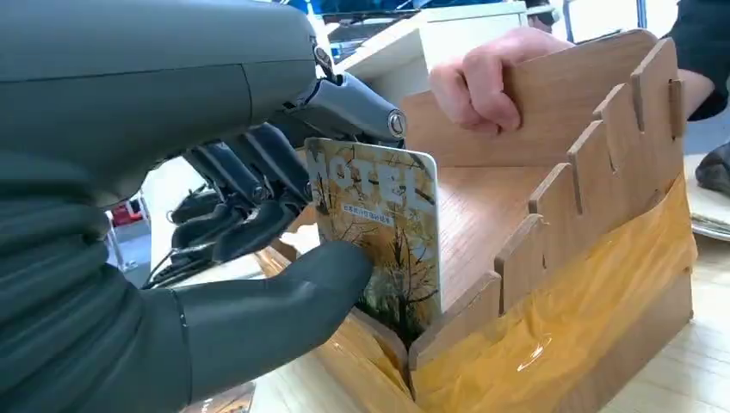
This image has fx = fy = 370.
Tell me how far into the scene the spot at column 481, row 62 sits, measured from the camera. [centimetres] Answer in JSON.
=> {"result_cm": 13.7}
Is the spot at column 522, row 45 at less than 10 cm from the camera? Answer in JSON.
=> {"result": false}
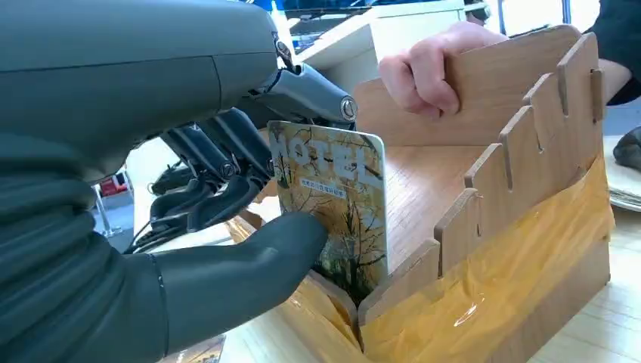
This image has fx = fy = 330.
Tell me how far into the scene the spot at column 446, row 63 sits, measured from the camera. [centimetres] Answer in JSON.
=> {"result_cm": 13.7}
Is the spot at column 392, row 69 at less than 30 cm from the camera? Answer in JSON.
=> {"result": true}
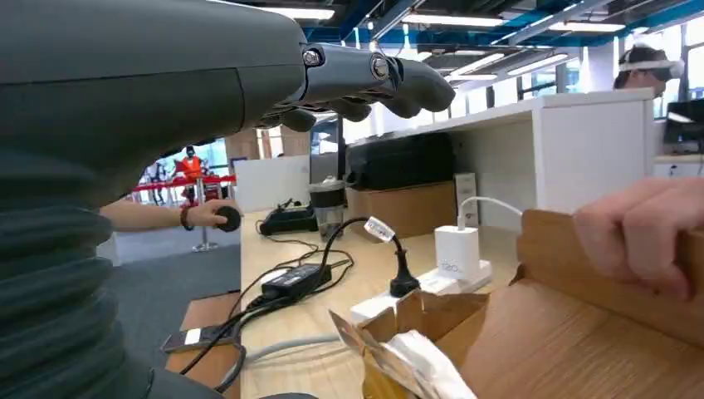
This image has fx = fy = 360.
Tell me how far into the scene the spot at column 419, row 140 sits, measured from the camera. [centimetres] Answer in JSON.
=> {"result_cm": 76.0}
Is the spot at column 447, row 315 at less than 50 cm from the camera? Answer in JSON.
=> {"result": true}
